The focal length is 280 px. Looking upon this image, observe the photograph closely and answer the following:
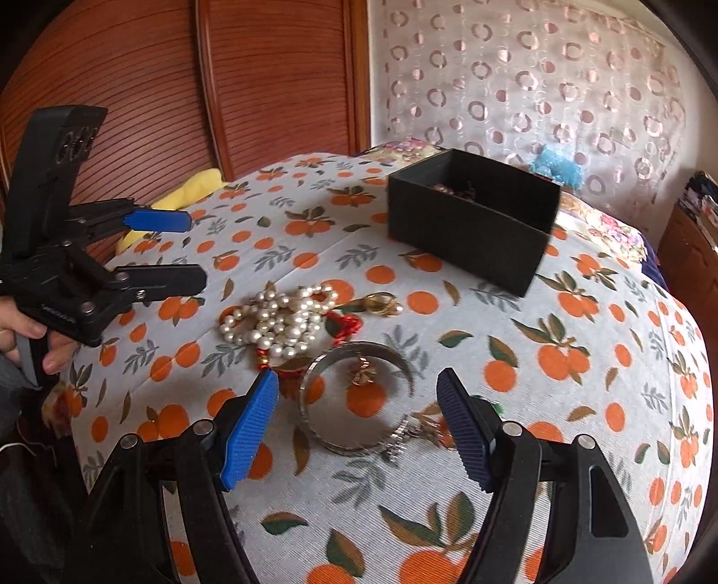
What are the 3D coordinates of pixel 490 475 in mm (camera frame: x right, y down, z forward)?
(38, 50, 61)

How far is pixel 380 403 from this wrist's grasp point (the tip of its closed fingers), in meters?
0.020

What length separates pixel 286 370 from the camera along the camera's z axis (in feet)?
0.491

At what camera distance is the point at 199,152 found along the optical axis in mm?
698

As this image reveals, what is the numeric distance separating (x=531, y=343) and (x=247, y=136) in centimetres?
100.2

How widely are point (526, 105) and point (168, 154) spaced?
6.569 feet

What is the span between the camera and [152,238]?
0.280 meters

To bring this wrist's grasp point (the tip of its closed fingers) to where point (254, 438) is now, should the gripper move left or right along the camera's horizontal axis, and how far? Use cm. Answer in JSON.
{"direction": "left", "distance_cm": 3.6}

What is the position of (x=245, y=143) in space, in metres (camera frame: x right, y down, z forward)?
(-0.390, -0.555, 0.791)

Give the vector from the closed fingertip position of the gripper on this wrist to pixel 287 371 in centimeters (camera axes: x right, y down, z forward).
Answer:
(-4.1, 0.2, 2.0)

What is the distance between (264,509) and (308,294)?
0.131 meters

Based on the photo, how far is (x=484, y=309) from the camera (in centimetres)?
17.4

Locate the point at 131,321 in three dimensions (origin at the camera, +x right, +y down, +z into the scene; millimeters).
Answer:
(-198, 16, 182)

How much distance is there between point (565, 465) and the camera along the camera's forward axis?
0.055 meters

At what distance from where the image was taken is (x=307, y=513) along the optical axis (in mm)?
98

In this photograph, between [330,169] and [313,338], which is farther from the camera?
[330,169]

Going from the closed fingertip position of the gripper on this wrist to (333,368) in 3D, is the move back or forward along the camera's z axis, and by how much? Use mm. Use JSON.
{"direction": "forward", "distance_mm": 22}

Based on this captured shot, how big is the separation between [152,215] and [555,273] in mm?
342

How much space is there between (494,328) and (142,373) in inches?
9.60

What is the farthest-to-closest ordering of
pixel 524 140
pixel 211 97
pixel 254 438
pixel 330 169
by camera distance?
pixel 524 140 > pixel 211 97 > pixel 330 169 > pixel 254 438

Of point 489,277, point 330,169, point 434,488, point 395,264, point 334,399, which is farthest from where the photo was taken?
point 330,169

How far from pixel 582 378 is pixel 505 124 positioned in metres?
2.006

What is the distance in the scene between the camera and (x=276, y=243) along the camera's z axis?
239 millimetres

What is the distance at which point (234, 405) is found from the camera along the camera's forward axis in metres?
0.084

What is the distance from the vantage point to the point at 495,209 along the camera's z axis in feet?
0.829

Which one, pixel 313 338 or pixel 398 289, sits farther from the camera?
pixel 398 289

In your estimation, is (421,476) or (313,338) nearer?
(421,476)
